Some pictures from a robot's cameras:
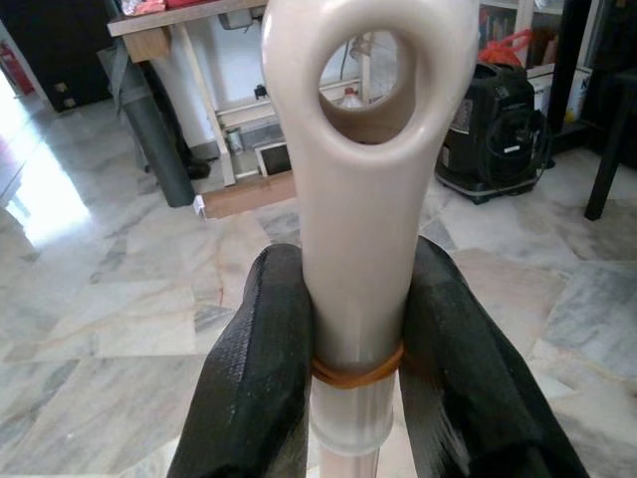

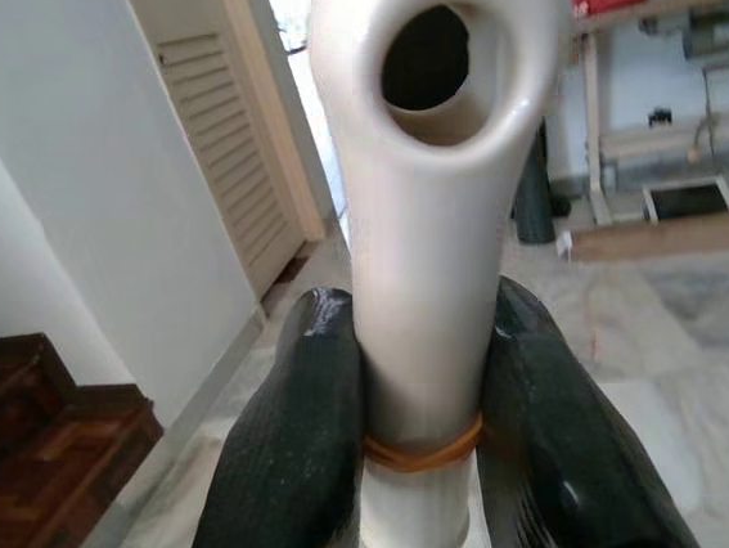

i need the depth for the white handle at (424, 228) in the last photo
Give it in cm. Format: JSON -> {"estimate_cm": 6.3}
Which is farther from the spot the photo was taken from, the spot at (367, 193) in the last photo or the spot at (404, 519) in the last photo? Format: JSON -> {"estimate": "spot at (404, 519) in the last photo"}
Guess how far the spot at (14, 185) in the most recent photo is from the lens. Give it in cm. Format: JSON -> {"estimate_cm": 96.4}
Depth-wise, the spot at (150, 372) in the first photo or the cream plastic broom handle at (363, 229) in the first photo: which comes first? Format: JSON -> {"estimate": "cream plastic broom handle at (363, 229) in the first photo"}
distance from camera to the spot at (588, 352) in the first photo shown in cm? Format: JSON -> {"estimate_cm": 90.7}
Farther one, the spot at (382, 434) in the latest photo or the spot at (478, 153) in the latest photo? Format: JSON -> {"estimate": "spot at (382, 434) in the latest photo"}
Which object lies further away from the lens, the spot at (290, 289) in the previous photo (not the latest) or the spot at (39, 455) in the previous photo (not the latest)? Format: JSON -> {"estimate": "spot at (39, 455) in the previous photo (not the latest)"}
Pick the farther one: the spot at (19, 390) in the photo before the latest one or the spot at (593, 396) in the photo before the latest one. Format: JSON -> {"estimate": "spot at (19, 390) in the photo before the latest one"}
